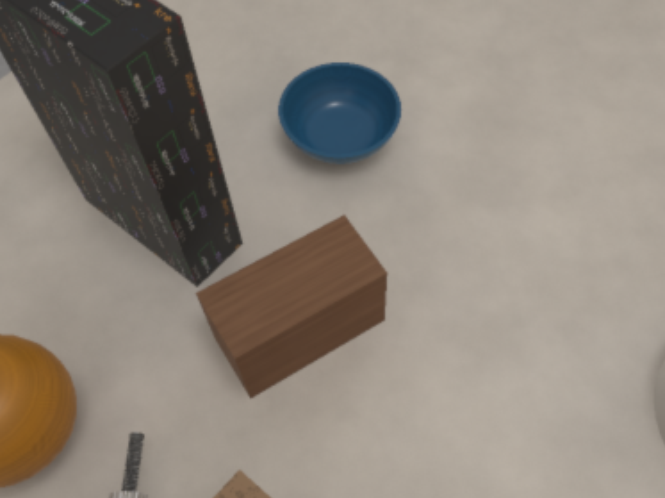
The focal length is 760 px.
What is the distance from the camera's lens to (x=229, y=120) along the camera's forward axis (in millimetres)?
538

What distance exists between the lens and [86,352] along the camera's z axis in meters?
0.453

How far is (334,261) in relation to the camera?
0.408 meters

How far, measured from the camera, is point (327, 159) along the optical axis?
489 mm

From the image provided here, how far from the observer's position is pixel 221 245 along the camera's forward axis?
0.465 m

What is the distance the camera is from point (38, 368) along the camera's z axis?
1.265 ft

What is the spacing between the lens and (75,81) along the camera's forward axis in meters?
0.346

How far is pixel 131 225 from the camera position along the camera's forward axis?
1.550ft

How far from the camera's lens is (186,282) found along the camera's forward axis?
47.4 centimetres
